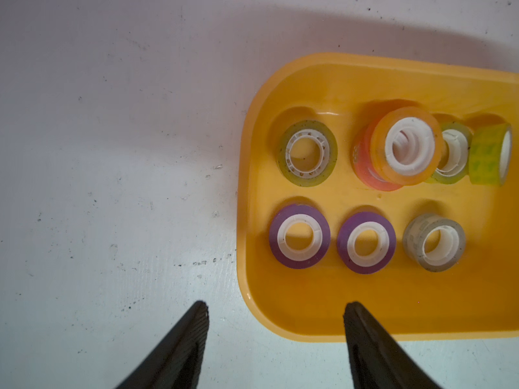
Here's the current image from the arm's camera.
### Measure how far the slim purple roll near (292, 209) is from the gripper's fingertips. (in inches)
Looks like 3.9 in.

